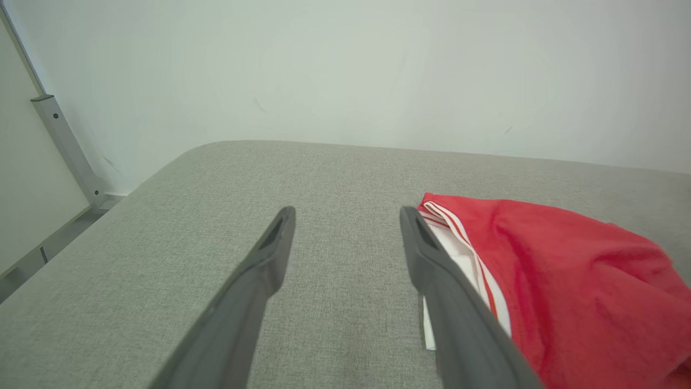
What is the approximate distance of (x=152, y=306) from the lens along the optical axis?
7.53 inches

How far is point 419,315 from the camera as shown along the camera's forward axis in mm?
187

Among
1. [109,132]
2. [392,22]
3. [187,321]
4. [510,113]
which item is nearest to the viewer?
[187,321]

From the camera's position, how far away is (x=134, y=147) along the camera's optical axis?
642 mm

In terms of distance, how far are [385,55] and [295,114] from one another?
0.734 feet

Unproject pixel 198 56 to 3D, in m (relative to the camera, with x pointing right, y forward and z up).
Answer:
(-0.297, 0.534, 0.267)

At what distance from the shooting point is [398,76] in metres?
0.535

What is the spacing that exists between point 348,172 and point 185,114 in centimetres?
46.4

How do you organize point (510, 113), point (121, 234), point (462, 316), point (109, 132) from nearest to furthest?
point (462, 316)
point (121, 234)
point (510, 113)
point (109, 132)

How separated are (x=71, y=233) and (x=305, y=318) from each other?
2.632ft

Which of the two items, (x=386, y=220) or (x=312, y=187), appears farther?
(x=312, y=187)

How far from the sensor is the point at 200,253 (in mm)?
231

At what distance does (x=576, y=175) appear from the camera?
38.0cm

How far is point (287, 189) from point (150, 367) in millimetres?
196

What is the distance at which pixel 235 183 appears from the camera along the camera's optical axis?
325 millimetres

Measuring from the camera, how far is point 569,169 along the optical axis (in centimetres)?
40.2

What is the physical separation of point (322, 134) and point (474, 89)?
337mm

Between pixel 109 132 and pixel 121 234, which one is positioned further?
pixel 109 132

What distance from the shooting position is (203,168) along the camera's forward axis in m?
0.366

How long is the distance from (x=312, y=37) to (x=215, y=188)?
36.0 centimetres

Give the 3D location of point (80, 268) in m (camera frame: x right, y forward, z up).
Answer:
(-0.233, 0.223, -0.072)

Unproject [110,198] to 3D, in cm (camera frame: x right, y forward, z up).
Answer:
(-64.8, 71.4, -3.1)

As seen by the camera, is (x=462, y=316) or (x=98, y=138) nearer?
(x=462, y=316)
